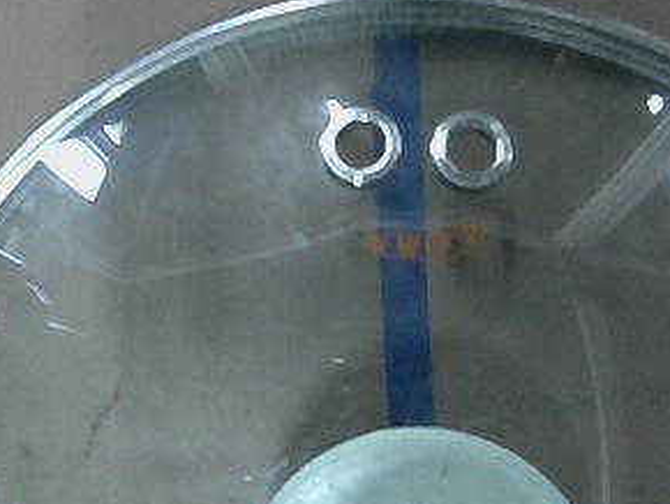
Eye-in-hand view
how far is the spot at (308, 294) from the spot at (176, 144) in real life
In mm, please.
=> roughly 43 mm
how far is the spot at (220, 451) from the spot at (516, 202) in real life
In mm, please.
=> roughly 84 mm
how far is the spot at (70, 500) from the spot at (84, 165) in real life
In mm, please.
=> roughly 74 mm
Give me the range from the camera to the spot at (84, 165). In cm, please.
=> 23 cm or so.
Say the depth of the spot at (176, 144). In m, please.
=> Maybe 0.23 m.
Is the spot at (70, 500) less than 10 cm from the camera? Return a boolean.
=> False
